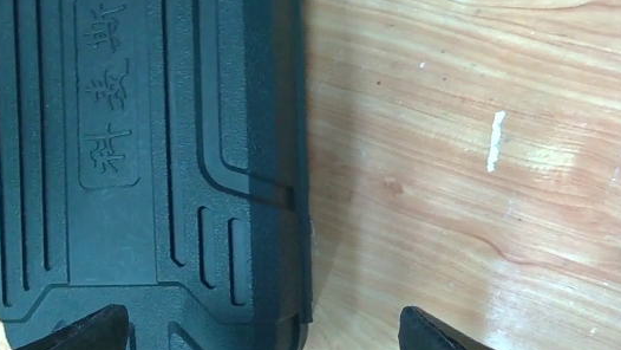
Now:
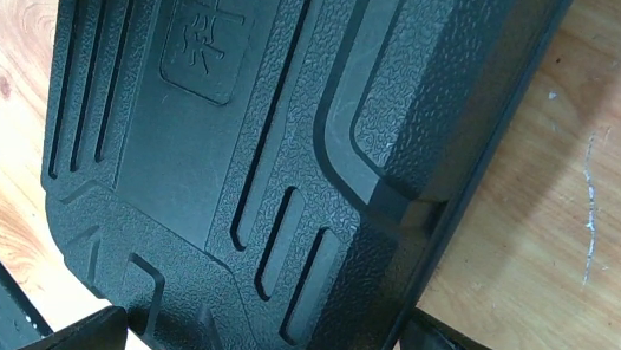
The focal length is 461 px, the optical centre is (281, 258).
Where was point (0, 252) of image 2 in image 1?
out of view
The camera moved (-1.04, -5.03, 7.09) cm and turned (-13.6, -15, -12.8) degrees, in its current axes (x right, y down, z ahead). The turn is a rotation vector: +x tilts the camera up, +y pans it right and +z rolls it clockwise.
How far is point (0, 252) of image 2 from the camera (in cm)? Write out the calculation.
Match in image 1: out of view, so can't triangulate
Estimated depth ≈ 32.9 cm
